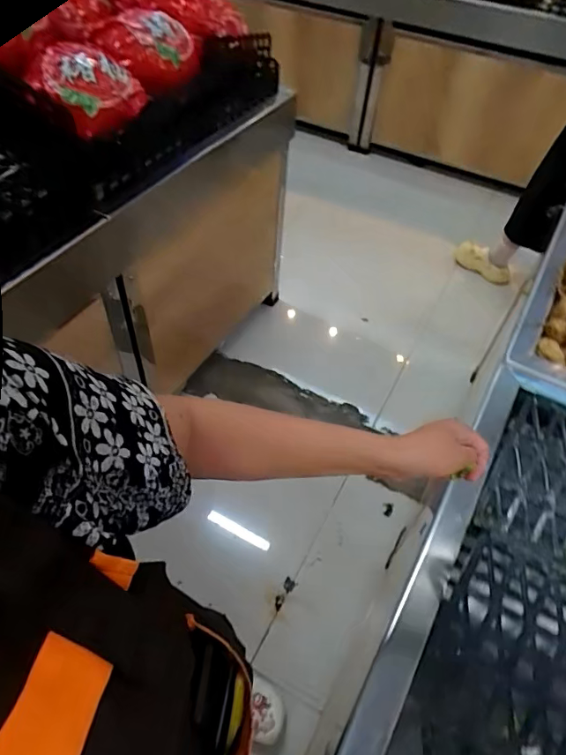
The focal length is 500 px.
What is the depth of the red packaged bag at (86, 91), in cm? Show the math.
Edge pixels: (47, 46), (125, 124)
Real size ≈ 19.2 cm
Size in pixels = √((125 − 47)² + (124 − 46)²) = 110 px
Distance from the camera = focal length × real size / size in pixels = 500 × 19.2 / 110 = 87.3 cm
